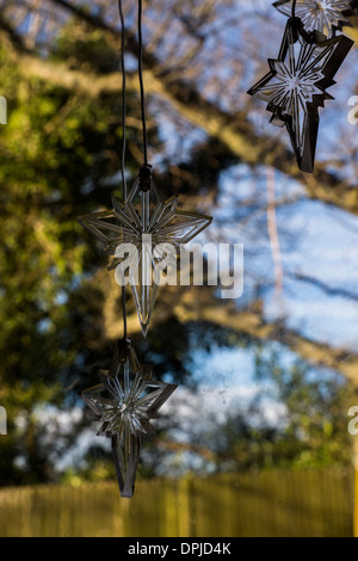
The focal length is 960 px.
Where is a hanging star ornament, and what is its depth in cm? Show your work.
Position in the image: (143, 239)
Opposite edges: (143, 334), (148, 166)
Apparent size = sqrt((148 - 143)**2 + (334 - 166)**2) = 168 px
Actual size ~ 9.0 cm
Depth = focal length * actual size / apparent size = 960 * 9.0 / 168 = 51.4 cm
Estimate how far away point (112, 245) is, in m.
0.519
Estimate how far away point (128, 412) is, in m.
0.511
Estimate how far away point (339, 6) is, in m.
0.554
